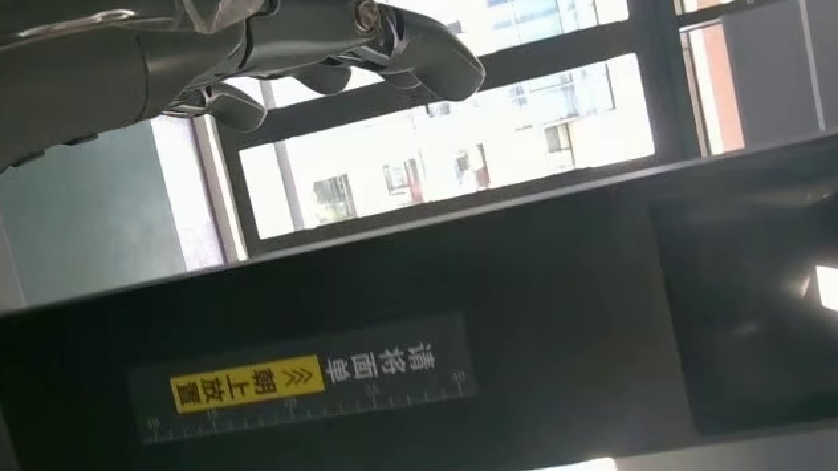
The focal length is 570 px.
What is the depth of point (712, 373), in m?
0.30
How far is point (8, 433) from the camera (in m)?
0.38
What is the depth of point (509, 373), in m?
0.32
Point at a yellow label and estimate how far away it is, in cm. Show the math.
Location: (287, 377)
Edges: (173, 395), (320, 373)
Span in pixels = sqrt((320 - 173)^2 + (395 - 373)^2) = 149 px
Actual span: about 9.5 cm
Distance = focal length * actual span / span in pixels = 570 * 9.5 / 149 = 36.3 cm
